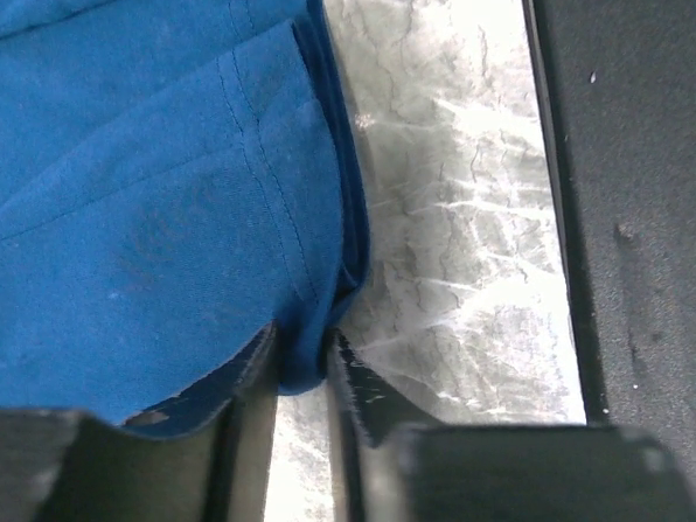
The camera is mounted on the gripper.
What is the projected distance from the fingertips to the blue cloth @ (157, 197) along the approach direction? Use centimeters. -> Around 4.0cm.
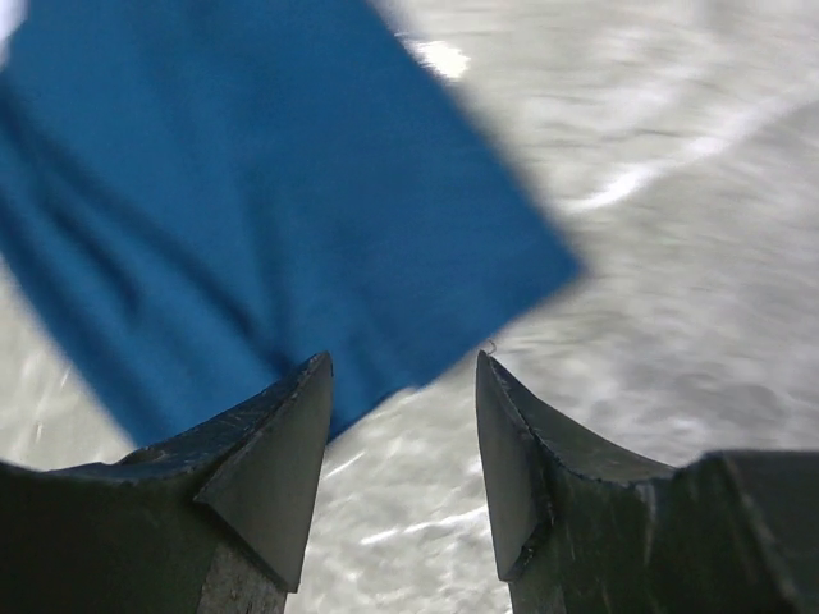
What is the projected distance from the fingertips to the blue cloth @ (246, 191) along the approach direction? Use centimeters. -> Around 10.9cm.
